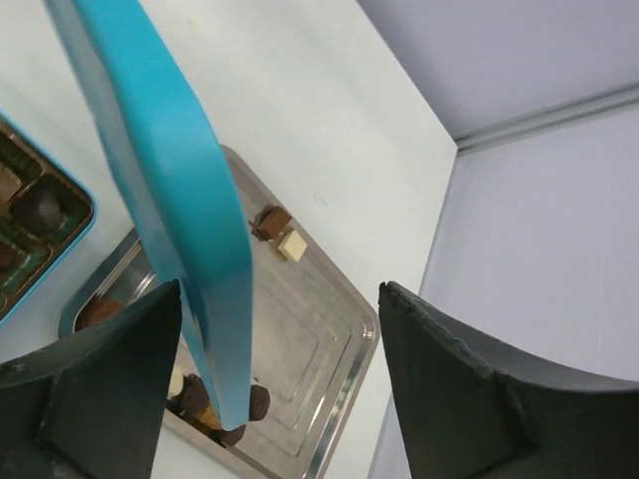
Query: how far away is pixel (344, 27) from the camera in this shot
(A) 196.4cm
(B) 112.4cm
(C) 64.3cm
(D) 343.1cm
Result: C
Query: Tell me how far it is between pixel (410, 377) and pixel (127, 271).
(A) 32.3cm
(B) 60.8cm
Result: A
Query: how far away is pixel (99, 406) from pixel (469, 87)
(A) 150.4cm
(B) 82.1cm
Result: B
Query: Say how far pixel (344, 27) is from pixel (573, 450).
(A) 67.8cm
(B) 32.0cm
Result: A
Query: depth of pixel (573, 450)
(A) 1.7cm
(B) 10.8cm
(C) 5.8cm
(D) 3.1cm
Result: C
Query: If I'm looking through this camera, how far away is pixel (288, 86)?
(A) 84.8cm
(B) 204.9cm
(C) 54.6cm
(D) 131.8cm
Result: C
Query: Camera-to-pixel (127, 271) range?
(A) 18.1cm
(B) 158.5cm
(C) 37.2cm
(D) 76.8cm
Result: C
Query: Compare the depth of pixel (469, 87) and pixel (99, 406); which is closer to the camera?
(A) pixel (99, 406)
(B) pixel (469, 87)
Result: A
